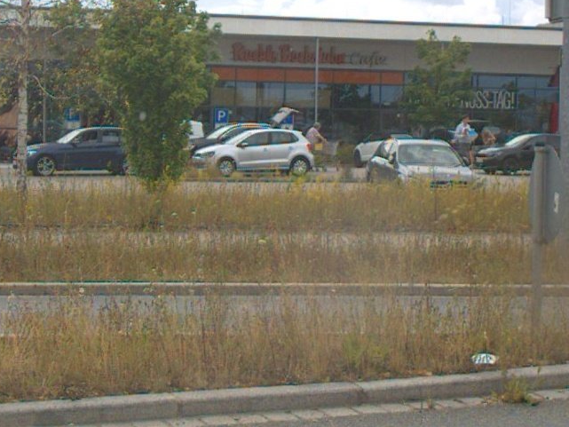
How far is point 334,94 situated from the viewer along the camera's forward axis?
71.8 m

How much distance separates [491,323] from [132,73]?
18379 millimetres

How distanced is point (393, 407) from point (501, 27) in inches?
2498

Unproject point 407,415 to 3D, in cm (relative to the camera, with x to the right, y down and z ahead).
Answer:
(64, 100, 760)

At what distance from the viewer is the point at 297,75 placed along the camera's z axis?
71.0 m

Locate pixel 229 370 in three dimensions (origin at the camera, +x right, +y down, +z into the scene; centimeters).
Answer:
(-30, 81, 783)

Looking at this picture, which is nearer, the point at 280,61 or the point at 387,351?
the point at 387,351

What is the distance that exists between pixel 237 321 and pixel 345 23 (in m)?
59.5

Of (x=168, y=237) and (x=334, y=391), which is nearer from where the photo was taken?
(x=334, y=391)

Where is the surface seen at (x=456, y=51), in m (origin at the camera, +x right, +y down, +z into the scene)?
(7.95, -7.18, 66.79)

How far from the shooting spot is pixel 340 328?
8.63 metres

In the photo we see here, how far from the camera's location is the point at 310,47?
71.2 metres

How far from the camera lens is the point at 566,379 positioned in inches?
332

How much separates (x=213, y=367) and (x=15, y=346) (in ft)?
3.52

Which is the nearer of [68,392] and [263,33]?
[68,392]

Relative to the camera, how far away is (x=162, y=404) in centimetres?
714

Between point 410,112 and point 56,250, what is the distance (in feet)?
172

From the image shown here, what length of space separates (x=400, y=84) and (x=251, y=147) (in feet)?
94.1

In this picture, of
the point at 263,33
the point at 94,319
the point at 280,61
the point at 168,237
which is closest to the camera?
the point at 94,319

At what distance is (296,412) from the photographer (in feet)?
24.5

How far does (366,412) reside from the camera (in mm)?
7569

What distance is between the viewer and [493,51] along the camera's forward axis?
7456cm

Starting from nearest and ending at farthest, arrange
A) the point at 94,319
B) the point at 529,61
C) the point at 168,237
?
the point at 94,319
the point at 168,237
the point at 529,61
